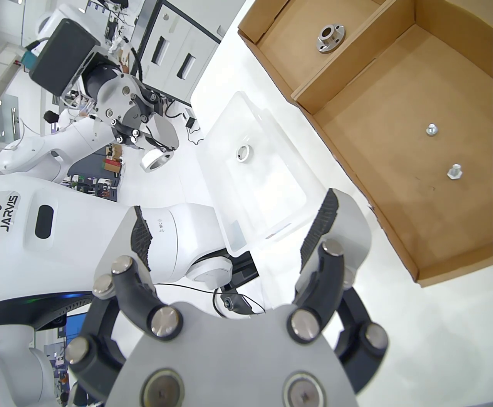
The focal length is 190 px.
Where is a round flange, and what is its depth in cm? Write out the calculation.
Pixel: (330, 39)
Endpoints: (321, 53), (339, 23)
Apparent size = sqrt((339 - 321)^2 + (53 - 23)^2) = 35 px
True size: about 6.1 cm
Depth = focal length * true size / apparent size = 190 * 6.1 / 35 = 33.1 cm
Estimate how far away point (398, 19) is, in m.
0.232
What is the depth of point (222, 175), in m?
0.517
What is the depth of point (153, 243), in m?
0.450
